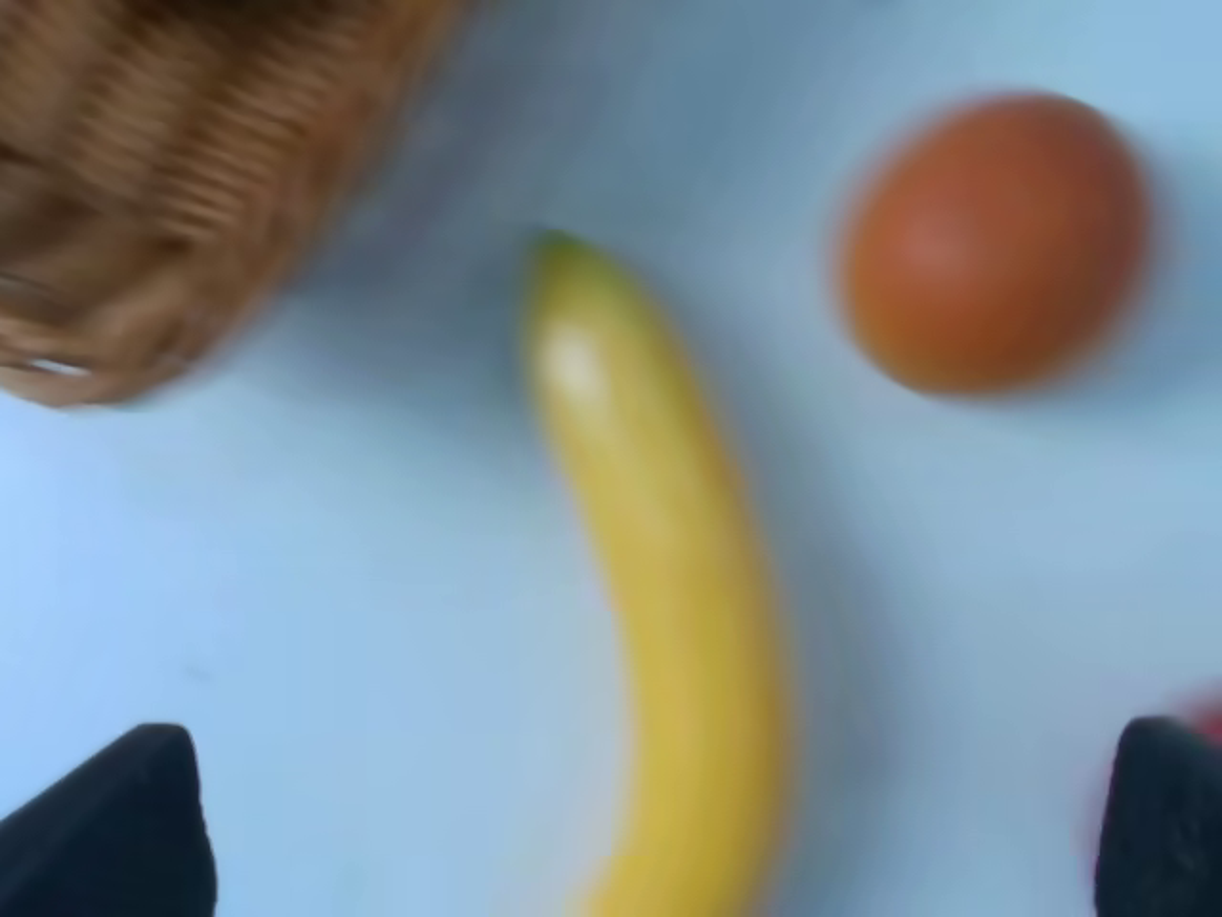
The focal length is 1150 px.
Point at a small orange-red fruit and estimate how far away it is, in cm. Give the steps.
Location: (991, 237)
Edges: (910, 139), (1079, 356)
Size in pixels = sqrt((1079 - 910)**2 + (356 - 139)**2) = 275 px
Real size ~ 5.5 cm
Distance from the camera = focal length * real size / size in pixels = 1150 * 5.5 / 275 = 23.0 cm
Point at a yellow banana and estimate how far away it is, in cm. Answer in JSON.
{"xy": [659, 575], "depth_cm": 24.4}
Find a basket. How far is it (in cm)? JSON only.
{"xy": [174, 172], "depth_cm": 27.0}
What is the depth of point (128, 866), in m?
0.103
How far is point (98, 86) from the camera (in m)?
0.272
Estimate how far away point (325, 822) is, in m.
0.284
